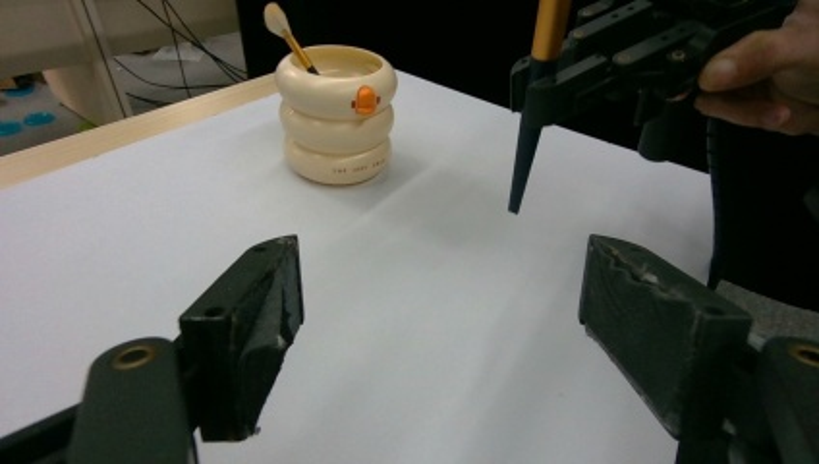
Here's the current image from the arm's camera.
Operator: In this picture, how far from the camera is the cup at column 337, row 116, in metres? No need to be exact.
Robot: Approximately 0.34 metres
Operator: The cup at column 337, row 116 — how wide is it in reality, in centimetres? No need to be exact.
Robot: Approximately 10 centimetres
